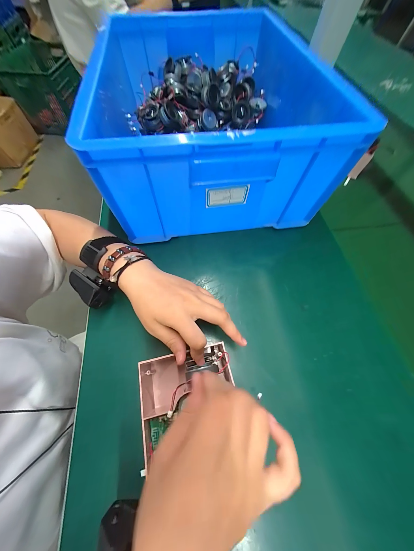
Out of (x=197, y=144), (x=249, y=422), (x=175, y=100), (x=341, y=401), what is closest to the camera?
(x=249, y=422)

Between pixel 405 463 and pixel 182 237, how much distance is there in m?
0.41

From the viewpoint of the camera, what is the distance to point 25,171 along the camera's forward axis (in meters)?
1.58

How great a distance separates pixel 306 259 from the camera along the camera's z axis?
1.076 ft

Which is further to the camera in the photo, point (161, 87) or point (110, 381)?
point (161, 87)

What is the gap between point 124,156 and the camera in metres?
0.20

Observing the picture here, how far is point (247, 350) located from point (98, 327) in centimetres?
21.5

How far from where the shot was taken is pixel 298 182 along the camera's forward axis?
264mm

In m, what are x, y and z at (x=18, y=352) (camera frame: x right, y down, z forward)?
(-0.198, 0.082, 0.189)

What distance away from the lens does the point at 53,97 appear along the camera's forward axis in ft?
5.50

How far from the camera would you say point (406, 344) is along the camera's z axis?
1.221ft

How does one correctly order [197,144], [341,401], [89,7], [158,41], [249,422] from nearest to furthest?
[249,422]
[197,144]
[341,401]
[158,41]
[89,7]

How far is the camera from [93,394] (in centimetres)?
24.6

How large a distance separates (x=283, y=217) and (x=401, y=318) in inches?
13.50

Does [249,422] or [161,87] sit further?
[161,87]

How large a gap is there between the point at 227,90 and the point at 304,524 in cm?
70.9

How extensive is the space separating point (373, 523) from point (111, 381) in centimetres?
33.0

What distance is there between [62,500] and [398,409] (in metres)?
0.41

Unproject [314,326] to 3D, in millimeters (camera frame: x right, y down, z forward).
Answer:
(164, 78, 274)

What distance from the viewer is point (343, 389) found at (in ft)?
0.78

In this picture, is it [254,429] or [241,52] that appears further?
[241,52]

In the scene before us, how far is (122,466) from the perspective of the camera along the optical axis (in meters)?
0.22

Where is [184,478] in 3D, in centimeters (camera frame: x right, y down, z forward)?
(-1.2, 11.0, 9.7)
